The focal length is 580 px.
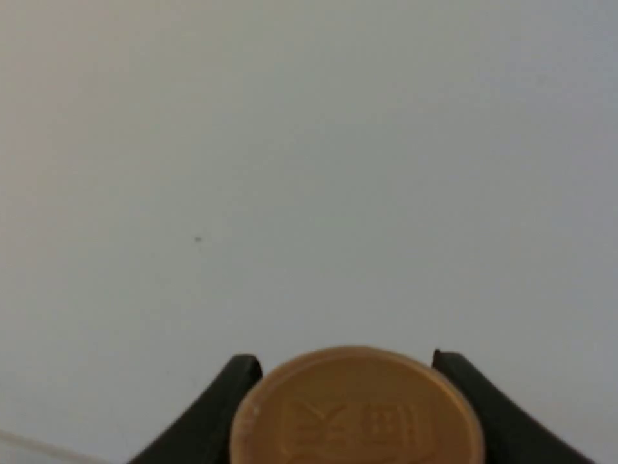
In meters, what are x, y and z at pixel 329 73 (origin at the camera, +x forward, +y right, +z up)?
(0.367, 0.013, 0.099)

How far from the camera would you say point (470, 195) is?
35.8 cm

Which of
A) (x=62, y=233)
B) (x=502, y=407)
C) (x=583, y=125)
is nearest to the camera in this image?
(x=502, y=407)

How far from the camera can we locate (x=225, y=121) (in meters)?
0.398

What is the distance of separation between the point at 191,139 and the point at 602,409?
32.3cm

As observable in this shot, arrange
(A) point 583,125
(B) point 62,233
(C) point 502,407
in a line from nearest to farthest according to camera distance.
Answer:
(C) point 502,407 → (A) point 583,125 → (B) point 62,233

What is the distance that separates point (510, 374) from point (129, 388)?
1.003ft

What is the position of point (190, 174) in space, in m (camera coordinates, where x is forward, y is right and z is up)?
(0.418, -0.084, 0.041)

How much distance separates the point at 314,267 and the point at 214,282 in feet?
0.267

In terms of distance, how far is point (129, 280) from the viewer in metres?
0.462

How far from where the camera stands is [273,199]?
0.403m

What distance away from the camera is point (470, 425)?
0.090 m

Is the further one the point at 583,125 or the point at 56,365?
the point at 56,365

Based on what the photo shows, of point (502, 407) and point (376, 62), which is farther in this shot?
point (376, 62)

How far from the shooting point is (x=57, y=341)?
0.505 meters

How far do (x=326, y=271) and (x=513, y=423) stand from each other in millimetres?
316

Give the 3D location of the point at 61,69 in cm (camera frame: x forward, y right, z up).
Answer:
(42.7, -17.9, 11.7)

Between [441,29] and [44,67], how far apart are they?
28.5cm

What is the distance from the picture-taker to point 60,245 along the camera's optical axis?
0.475 metres

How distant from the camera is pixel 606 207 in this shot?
13.15 inches

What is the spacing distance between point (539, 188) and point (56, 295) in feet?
1.263

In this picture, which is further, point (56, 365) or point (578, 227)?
point (56, 365)

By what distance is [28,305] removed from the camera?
0.505 metres
